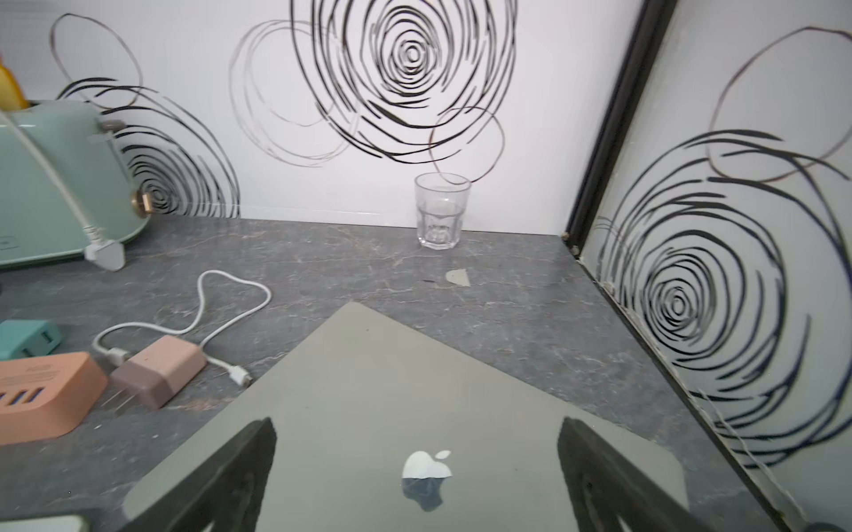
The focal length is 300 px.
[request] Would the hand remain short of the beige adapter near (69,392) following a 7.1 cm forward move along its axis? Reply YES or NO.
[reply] YES
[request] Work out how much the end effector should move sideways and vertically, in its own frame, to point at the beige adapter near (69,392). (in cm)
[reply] left: 25.9 cm, down: 8.9 cm
